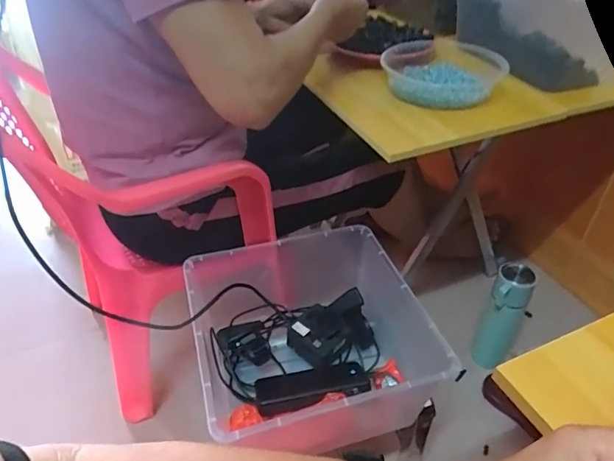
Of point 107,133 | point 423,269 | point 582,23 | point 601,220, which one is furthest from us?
point 423,269

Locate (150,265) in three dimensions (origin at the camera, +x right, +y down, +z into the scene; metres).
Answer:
(-0.261, 0.058, 0.785)

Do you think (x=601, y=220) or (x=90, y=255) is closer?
(x=90, y=255)

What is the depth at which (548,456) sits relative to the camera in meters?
0.235

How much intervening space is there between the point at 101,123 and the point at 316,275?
43.2 cm

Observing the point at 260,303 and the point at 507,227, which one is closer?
the point at 260,303

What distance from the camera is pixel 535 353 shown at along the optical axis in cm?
39.2

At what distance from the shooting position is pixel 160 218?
690 mm

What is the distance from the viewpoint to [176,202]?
26.03 inches

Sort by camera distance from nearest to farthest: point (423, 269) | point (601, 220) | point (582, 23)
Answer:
1. point (582, 23)
2. point (601, 220)
3. point (423, 269)

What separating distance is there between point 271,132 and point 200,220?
198mm

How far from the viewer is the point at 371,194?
888 mm

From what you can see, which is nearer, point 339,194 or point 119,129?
point 119,129

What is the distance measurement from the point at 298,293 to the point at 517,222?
73.0 centimetres

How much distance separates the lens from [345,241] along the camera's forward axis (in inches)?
31.75

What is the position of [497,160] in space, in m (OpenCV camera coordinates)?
(0.485, -0.177, 1.197)

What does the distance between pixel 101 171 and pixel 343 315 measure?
0.422 meters

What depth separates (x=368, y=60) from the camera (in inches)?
33.95

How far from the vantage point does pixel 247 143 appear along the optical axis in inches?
30.63

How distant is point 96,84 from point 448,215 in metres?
0.740

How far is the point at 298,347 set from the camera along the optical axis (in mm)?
748

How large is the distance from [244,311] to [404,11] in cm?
77.5

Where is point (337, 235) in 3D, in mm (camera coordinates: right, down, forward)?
(51, 8, 791)
